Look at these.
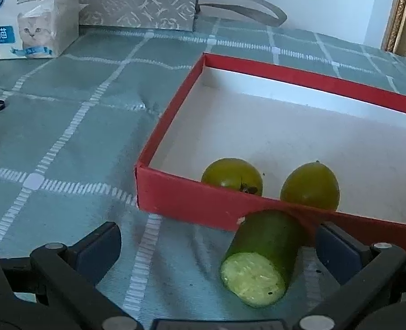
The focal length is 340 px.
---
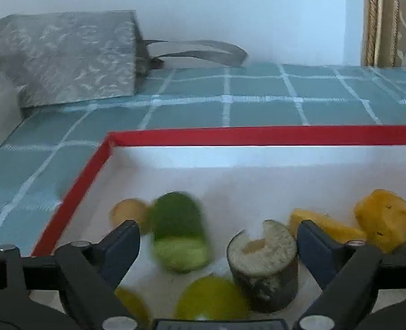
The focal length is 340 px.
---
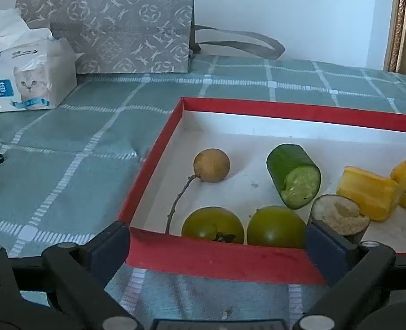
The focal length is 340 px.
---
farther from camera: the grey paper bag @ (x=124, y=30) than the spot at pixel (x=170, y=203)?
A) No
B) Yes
B
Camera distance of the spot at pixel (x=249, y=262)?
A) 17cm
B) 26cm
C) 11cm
A
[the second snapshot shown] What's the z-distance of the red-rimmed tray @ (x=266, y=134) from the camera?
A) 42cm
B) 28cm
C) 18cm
B
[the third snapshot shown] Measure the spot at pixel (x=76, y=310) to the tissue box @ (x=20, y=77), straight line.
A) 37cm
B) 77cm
A
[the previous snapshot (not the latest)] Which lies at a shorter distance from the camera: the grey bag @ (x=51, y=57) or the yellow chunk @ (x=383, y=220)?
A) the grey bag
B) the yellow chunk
B
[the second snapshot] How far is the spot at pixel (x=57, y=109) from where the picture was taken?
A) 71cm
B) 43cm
B
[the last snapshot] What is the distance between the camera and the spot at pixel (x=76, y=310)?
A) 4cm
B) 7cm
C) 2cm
B
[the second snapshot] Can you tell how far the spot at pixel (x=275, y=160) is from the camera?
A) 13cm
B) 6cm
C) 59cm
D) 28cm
D
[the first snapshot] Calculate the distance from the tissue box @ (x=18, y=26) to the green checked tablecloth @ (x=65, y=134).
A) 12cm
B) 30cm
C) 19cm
C
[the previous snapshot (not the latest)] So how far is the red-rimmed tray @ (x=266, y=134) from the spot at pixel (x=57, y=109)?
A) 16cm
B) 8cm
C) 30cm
C
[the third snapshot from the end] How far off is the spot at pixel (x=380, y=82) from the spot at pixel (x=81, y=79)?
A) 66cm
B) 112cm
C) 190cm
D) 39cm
D
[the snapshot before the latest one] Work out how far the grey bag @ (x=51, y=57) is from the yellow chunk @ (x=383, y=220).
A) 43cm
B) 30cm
A
